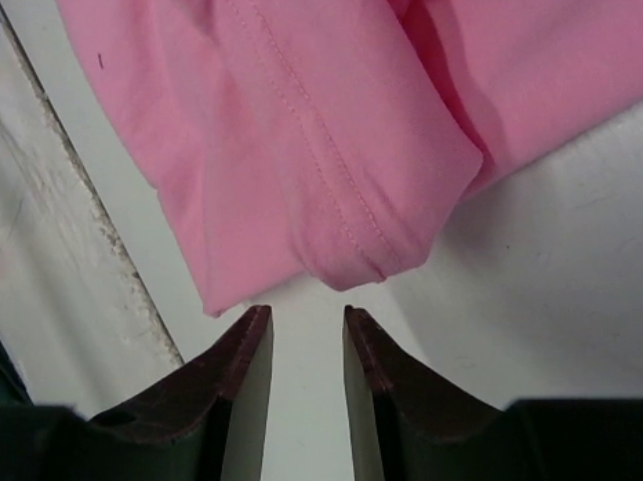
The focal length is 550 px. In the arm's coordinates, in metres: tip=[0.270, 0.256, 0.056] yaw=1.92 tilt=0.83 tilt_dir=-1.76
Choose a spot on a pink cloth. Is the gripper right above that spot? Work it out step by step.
Pink cloth: at (315, 79)
Spot straight below the gripper: (409, 256)
Gap right in the image ≈ -0.013 m
Gap up in the image ≈ 0.060 m
Image right, in the arm's axes = (cos(yaw), sin(yaw)) = (cos(1.92), sin(1.92)) = (-0.342, 0.940)
Image up, in the arm's axes = (-sin(yaw), cos(yaw)) = (-0.940, -0.342)
Move = gap right × image right + gap up × image up = -0.013 × (-0.342, 0.940) + 0.060 × (-0.940, -0.342) = (-0.052, -0.033) m
Target = tip + move = (0.270, 0.256) + (-0.052, -0.033) = (0.218, 0.223) m
Distance to move = √((-0.052)² + (-0.033)²) = 0.062 m
Lined up (within 0.02 m)? 0.062 ≥ 0.02, so no
